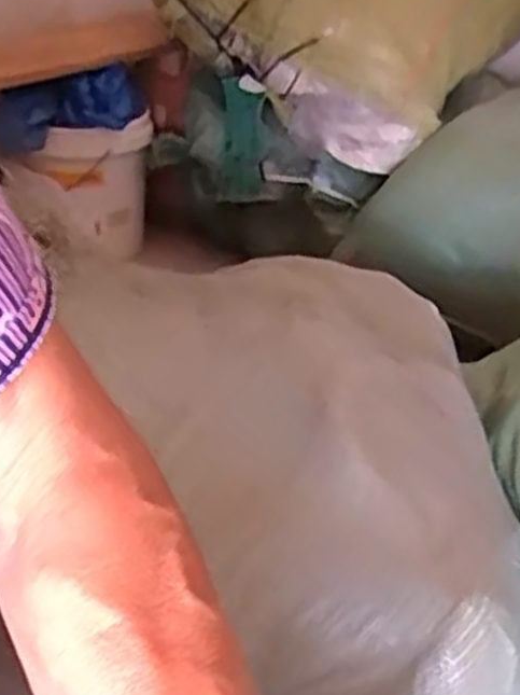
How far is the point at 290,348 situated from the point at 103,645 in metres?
0.444

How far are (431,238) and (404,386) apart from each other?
748mm

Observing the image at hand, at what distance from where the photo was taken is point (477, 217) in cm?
138.3

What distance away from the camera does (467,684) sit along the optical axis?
0.489 meters

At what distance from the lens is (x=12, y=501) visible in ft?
0.817

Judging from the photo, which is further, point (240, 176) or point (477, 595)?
point (240, 176)

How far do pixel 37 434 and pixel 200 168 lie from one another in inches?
58.77

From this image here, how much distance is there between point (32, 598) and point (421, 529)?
35.1cm

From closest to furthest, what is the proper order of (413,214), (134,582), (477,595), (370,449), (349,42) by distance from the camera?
(134,582) → (477,595) → (370,449) → (413,214) → (349,42)

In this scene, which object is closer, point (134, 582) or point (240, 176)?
point (134, 582)

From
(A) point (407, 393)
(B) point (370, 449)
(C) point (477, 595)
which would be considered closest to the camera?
(C) point (477, 595)

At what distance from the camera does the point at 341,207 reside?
1.531 meters

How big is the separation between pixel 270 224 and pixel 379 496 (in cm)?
111.2

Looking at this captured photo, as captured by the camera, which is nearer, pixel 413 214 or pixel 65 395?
pixel 65 395

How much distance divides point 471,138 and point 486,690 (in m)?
1.188

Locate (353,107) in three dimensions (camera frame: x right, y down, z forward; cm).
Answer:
(16.0, -40.5, 151.4)

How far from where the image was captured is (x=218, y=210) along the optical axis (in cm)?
166.4

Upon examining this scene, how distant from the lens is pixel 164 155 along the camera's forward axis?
1.720 metres

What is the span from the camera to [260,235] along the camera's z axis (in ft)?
5.349

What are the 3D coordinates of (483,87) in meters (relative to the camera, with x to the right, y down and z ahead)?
(0.548, -0.624, 2.169)

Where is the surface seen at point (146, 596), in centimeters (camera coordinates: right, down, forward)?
(-3.3, 7.2, 23.6)

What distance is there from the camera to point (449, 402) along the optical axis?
71.6cm

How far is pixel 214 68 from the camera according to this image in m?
1.645
